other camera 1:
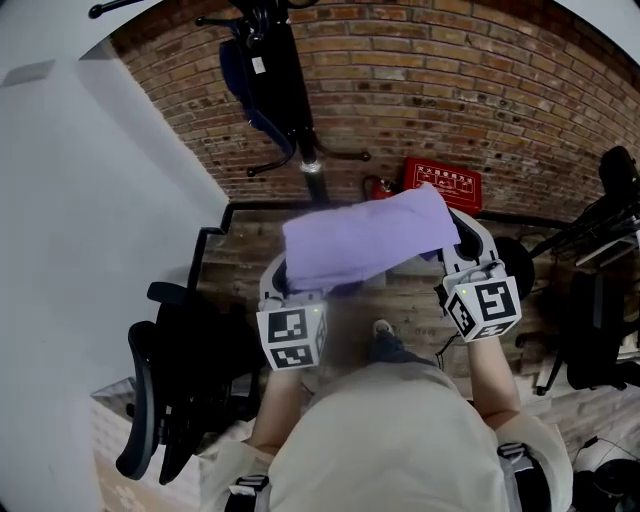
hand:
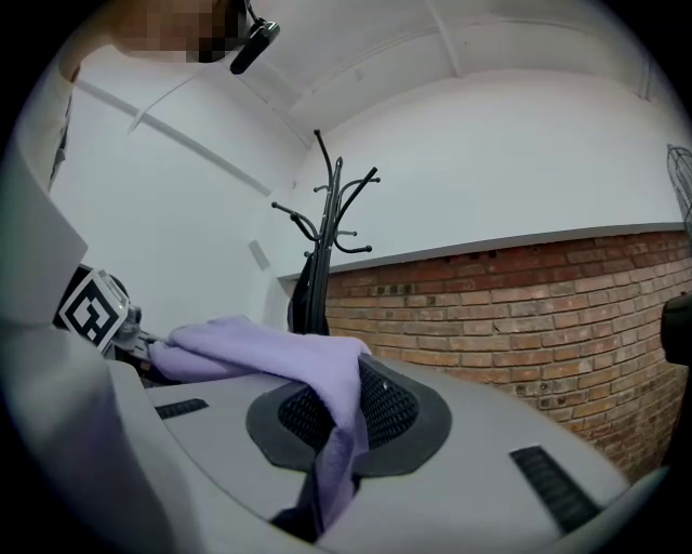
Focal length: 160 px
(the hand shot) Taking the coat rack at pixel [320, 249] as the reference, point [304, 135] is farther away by 1064 millimetres.
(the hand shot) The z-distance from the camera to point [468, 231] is 487 millimetres.
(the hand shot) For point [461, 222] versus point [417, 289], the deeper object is point [417, 289].
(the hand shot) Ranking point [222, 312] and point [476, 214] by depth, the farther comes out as point [222, 312].
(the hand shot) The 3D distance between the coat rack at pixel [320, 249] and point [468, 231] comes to 498 millimetres.
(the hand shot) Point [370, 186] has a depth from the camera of 822 millimetres.
